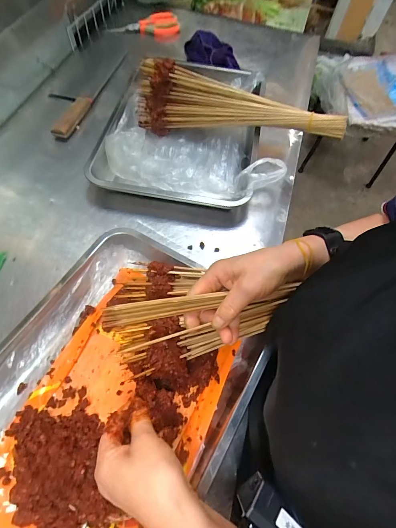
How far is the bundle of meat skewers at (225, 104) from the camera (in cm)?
55.3
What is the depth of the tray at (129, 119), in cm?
57.2
